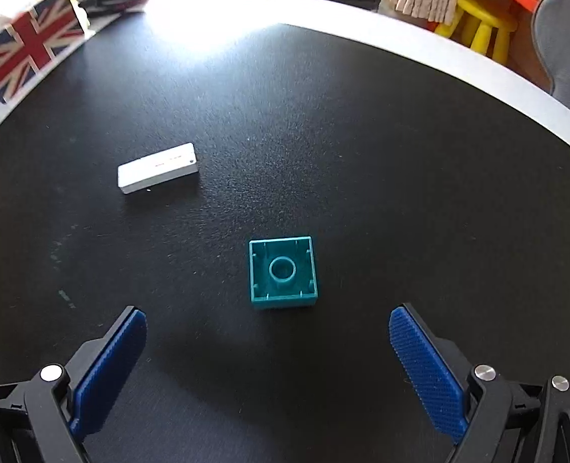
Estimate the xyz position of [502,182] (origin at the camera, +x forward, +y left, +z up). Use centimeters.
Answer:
(20.0, -17.5, 3.7)

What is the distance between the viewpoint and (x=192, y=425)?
134mm

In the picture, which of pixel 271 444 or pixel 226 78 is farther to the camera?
pixel 226 78

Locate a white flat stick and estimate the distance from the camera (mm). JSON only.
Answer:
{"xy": [157, 167], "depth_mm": 191}

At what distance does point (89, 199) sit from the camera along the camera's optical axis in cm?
19.3

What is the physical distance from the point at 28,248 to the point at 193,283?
14.5cm

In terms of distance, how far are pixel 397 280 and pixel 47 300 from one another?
225mm

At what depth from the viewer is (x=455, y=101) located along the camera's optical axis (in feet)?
0.78

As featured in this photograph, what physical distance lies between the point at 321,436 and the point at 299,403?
0.073 ft

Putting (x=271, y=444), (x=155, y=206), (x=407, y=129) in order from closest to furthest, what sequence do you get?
(x=271, y=444)
(x=155, y=206)
(x=407, y=129)

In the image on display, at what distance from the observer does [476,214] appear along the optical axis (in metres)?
0.19

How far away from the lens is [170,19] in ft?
1.02

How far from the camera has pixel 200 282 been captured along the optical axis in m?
0.17

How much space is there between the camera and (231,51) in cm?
26.6

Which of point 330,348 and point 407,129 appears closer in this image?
point 330,348

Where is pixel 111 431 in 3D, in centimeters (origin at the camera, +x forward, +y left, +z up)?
(12.8, 9.6, -11.6)

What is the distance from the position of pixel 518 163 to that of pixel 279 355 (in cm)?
24.8

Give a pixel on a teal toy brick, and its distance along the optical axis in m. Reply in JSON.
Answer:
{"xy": [282, 272], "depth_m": 0.150}

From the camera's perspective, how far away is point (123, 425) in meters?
0.13
